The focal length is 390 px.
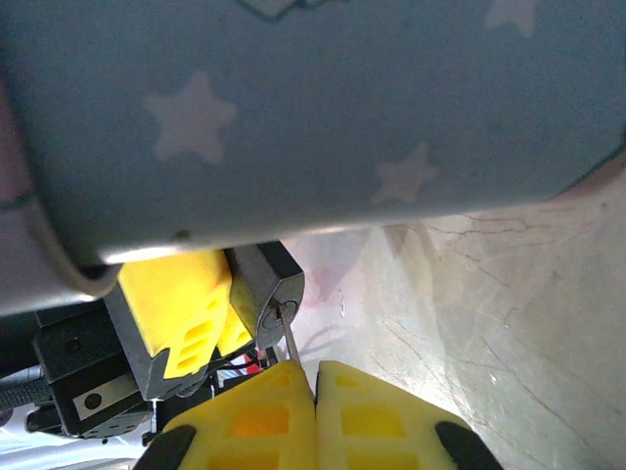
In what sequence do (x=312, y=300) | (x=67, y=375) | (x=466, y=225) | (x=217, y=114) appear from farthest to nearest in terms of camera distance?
(x=312, y=300) → (x=67, y=375) → (x=466, y=225) → (x=217, y=114)

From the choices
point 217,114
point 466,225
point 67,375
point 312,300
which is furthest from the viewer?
point 312,300

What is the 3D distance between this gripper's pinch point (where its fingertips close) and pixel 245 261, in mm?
37

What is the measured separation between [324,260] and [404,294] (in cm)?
8.1

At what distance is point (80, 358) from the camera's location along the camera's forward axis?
5.60 inches

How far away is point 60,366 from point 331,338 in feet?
0.38

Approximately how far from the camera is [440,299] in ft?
0.29

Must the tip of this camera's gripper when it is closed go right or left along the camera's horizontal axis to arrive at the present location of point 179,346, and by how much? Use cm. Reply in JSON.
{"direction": "left", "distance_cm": 4.1}

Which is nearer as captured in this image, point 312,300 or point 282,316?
point 282,316

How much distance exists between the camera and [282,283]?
108 millimetres

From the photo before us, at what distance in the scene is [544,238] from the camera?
2.31 inches

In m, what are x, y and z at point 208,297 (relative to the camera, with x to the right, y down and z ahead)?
(-0.028, 0.017, 0.109)

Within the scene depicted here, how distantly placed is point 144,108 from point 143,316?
0.08 metres

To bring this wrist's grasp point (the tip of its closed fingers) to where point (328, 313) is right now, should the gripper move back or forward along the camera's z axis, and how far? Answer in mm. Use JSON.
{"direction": "forward", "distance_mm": 99}

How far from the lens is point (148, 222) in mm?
46

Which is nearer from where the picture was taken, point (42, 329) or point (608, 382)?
point (608, 382)

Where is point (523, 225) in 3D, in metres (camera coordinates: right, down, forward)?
(0.035, -0.002, 0.062)

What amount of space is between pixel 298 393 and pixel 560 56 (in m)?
0.07

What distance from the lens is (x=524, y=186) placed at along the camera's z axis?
54mm

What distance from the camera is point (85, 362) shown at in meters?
0.14

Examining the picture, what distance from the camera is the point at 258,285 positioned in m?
0.11

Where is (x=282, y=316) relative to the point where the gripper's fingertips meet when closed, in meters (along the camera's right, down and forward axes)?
(-0.010, -0.011, 0.025)

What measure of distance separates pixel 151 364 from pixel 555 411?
102mm

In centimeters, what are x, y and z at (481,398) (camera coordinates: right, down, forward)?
(3.6, 3.4, 8.0)

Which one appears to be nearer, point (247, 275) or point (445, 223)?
point (445, 223)

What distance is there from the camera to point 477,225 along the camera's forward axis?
0.07m

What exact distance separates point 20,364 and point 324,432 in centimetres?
19.5
